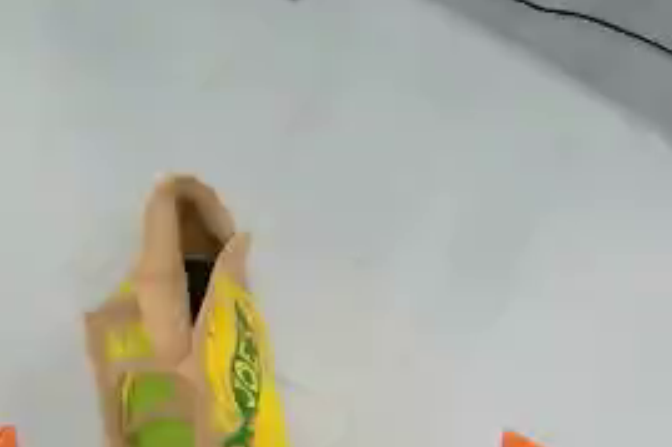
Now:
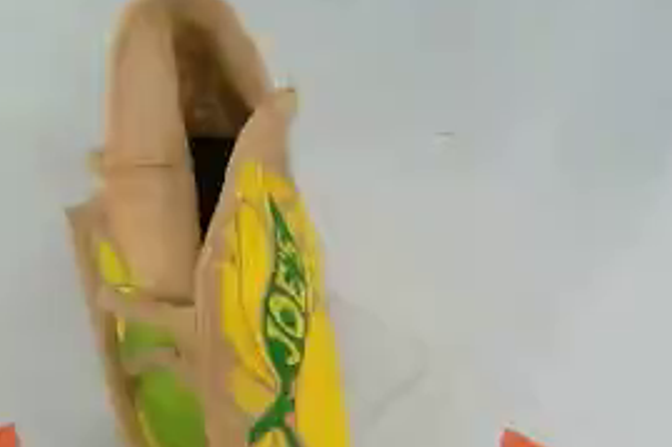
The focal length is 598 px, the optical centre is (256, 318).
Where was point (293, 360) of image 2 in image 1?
[251, 405]
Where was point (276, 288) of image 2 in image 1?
[238, 357]
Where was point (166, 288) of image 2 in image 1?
[171, 349]
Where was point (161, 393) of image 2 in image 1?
[155, 445]
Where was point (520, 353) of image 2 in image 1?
[421, 418]
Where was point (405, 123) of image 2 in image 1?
[328, 253]
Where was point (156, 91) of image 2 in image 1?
[167, 234]
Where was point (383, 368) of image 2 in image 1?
[320, 431]
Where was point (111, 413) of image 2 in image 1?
out of view
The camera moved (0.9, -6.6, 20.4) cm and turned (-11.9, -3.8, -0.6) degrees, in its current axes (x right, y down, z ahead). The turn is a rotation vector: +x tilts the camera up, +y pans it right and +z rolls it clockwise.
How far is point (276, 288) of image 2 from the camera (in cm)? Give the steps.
In image 1: (238, 357)
Lens distortion: small
Corrected for the turn = (238, 357) rotated by (11.9, 3.8, 0.6) degrees = (278, 232)
Disparity in y = 232 − 288 = -56 px
Pixels from centre = 232 − 318 = -86 px
Depth = (focal length × move down − pixels from centre × move ahead) ÷ disparity = (598 × (-6.6) − (-86) × 20.4) ÷ (-56) = (-3946.8 − (-1754.4)) ÷ (-56) = -2192.4 ÷ (-56) = 39.1 cm
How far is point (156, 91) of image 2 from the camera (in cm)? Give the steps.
In image 1: (167, 234)
Lens distortion: small
Corrected for the turn = (167, 234) rotated by (11.9, 3.8, 0.6) degrees = (205, 102)
Disparity in x = 205 − 156 = 49 px
Pixels from centre = 205 − 256 = -51 px
Depth = (focal length × move right − pixels from centre × move ahead) ÷ disparity = (598 × 0.9 − (-51) × 20.4) ÷ 49 = (538.2 − (-1040.4)) ÷ 49 = 1578.6 ÷ 49 = 32.2 cm
